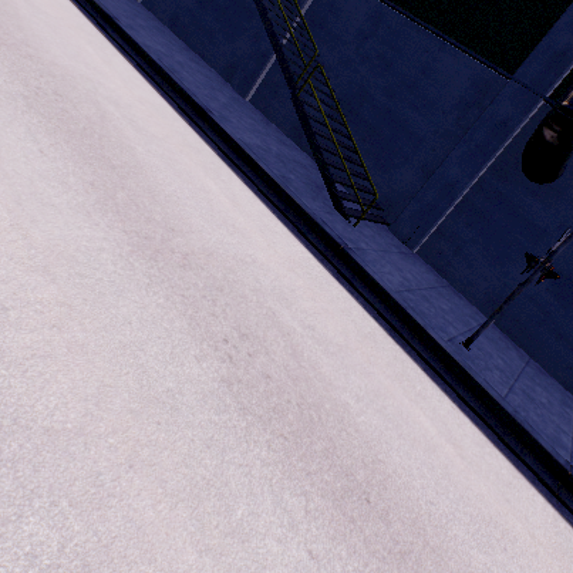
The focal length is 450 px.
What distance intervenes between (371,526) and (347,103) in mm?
12033

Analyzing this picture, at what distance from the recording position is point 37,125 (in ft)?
19.1

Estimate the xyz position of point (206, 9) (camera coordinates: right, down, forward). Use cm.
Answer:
(-300, -1056, 1640)

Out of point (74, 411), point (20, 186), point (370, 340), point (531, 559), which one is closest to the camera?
point (74, 411)

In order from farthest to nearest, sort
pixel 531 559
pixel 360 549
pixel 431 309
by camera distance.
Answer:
pixel 431 309 > pixel 531 559 > pixel 360 549

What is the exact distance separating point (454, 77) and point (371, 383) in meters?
9.47

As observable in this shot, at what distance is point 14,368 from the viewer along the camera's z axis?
10.4ft

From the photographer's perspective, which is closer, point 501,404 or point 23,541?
point 23,541

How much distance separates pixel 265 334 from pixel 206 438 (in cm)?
173

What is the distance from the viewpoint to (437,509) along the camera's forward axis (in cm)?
468

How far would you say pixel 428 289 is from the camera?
10068mm

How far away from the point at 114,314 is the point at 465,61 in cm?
1136

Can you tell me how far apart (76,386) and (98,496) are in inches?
31.2

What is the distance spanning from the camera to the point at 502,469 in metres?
6.15

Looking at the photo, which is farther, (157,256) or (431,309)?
(431,309)

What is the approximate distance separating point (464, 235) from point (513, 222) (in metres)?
1.24

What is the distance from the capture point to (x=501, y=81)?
35.3 feet

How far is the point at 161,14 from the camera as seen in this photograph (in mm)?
17799

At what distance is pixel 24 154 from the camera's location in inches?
203

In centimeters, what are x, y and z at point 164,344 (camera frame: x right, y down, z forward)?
(-106, 48, 417)

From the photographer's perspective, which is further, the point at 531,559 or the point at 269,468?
the point at 531,559

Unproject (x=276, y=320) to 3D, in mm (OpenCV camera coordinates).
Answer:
(-99, 381, 5633)

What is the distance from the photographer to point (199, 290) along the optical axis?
16.9ft
